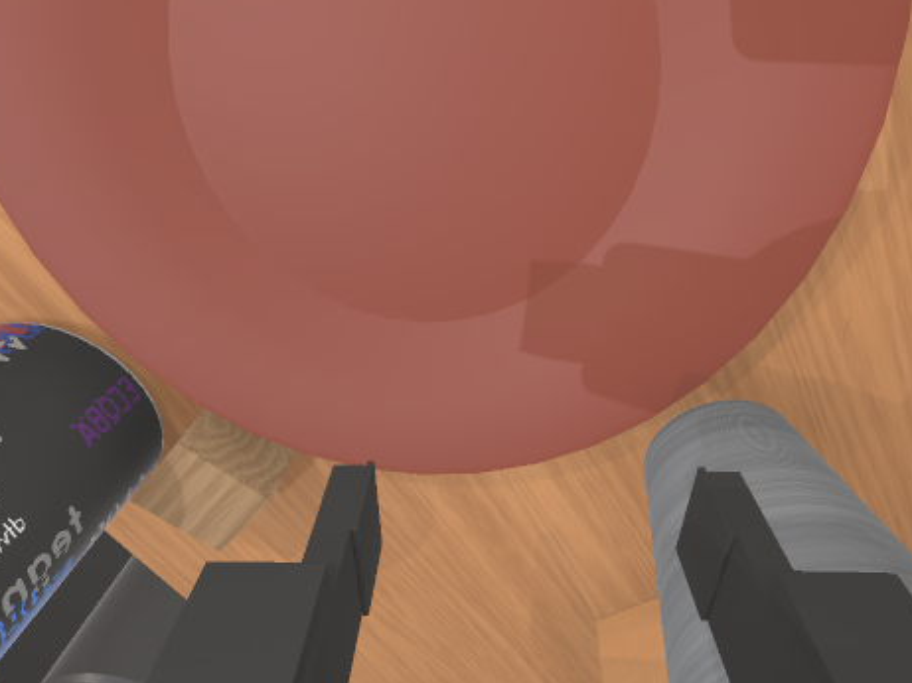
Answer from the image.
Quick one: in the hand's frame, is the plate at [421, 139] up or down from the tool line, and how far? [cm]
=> Looks like 4.4 centimetres up.
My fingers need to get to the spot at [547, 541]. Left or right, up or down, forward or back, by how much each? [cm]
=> I'd say 1.8 centimetres to the right, 11.2 centimetres down and 9.3 centimetres forward.
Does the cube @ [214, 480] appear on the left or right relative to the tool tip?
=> The cube @ [214, 480]? left.
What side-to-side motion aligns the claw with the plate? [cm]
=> Best guess: 2.6 centimetres to the left.
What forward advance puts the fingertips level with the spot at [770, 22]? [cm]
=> 8.2 centimetres.
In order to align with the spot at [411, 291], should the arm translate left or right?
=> The answer is left.
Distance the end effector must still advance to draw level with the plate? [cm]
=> 9.4 centimetres more.
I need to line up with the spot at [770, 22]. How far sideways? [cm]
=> 5.7 centimetres to the right, more or less.
